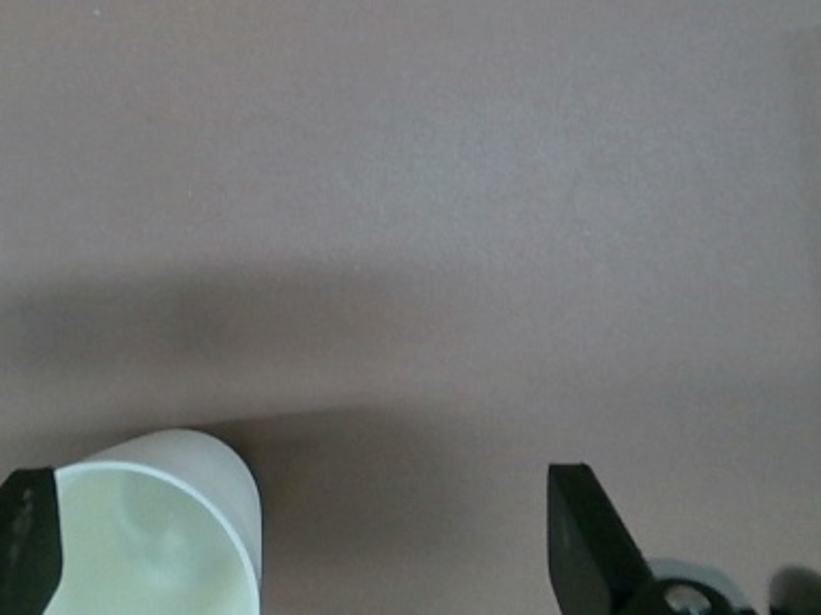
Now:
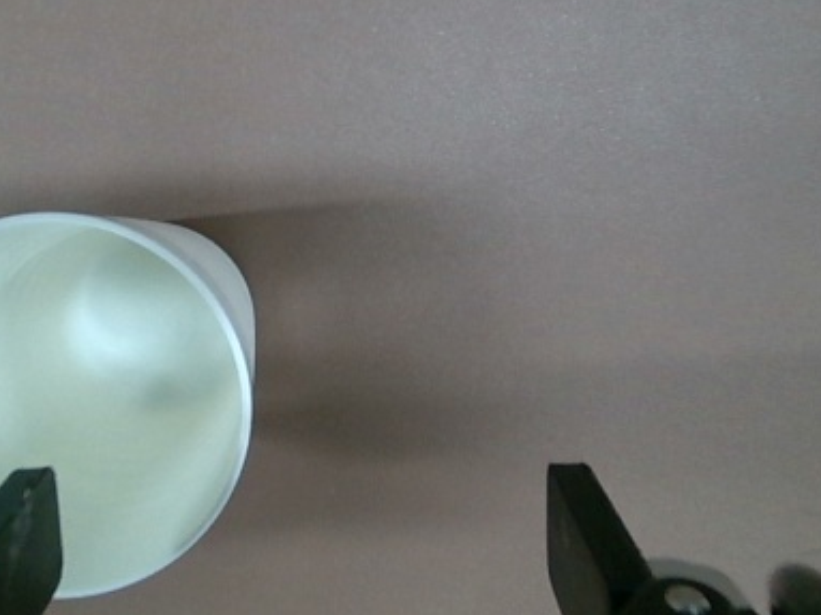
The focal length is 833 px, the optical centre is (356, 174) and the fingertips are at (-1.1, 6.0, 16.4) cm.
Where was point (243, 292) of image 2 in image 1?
[249, 490]
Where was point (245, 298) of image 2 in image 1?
[251, 495]
